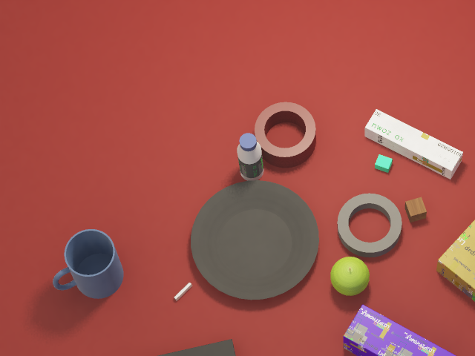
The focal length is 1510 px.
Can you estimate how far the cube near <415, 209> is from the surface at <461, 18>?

0.42 m

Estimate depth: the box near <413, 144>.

2.74 m

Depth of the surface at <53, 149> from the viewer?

2.83 m

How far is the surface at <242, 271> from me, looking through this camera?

2.70 m

